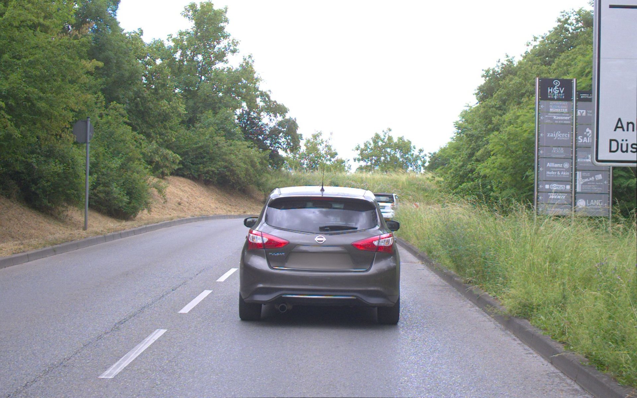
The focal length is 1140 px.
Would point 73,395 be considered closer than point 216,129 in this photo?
Yes

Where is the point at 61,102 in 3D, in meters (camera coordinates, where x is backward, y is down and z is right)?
(-23.41, -1.89, -5.26)

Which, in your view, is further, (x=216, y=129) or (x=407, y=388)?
(x=216, y=129)

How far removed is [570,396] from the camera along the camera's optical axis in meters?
8.59

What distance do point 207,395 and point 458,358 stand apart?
9.97 feet

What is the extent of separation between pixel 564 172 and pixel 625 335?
41.3 feet

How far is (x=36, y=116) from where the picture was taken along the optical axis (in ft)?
75.0

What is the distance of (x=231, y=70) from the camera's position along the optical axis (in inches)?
2653

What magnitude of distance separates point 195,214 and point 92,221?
12033 mm

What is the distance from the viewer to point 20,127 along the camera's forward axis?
21.7 metres

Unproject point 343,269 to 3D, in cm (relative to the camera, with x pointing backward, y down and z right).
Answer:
(-1178, 77, 28)

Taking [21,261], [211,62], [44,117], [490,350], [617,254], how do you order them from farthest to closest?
1. [211,62]
2. [44,117]
3. [21,261]
4. [617,254]
5. [490,350]

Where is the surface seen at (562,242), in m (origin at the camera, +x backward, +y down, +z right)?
(-14.32, 0.60, 3.10)

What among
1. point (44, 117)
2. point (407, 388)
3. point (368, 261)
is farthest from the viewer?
point (44, 117)

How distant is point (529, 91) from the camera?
31.1 m

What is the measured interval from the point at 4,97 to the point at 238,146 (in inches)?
1560

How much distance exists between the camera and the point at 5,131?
73.3 ft

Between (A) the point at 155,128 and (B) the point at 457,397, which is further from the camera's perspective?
(A) the point at 155,128

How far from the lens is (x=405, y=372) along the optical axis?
947 centimetres

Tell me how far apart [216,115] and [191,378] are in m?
54.5

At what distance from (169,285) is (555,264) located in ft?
19.8

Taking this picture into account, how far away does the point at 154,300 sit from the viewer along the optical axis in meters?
14.8

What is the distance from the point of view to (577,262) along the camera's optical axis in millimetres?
13459
